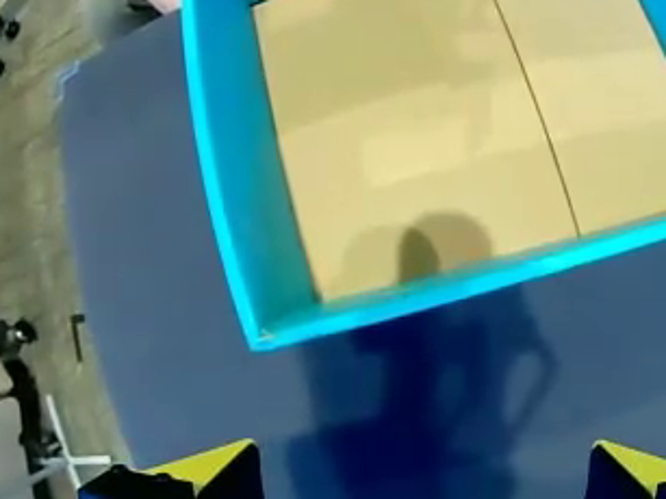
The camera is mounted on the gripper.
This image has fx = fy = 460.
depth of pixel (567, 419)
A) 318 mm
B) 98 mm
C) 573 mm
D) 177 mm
A)
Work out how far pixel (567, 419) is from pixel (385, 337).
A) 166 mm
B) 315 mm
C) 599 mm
A)
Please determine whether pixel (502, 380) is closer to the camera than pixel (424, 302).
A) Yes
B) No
B)
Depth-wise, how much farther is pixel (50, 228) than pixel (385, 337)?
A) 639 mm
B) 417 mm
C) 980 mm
C)
